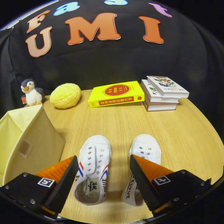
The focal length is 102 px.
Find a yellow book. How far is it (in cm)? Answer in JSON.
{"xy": [116, 93], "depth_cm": 45.6}
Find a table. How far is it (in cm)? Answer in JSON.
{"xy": [180, 130], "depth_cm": 28.6}
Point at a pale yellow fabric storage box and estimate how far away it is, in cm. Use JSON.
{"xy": [24, 144], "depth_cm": 15.1}
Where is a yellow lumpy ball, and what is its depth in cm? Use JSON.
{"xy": [65, 95], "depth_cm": 45.4}
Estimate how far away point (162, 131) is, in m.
0.302
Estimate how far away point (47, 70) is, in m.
0.656
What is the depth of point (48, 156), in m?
0.217
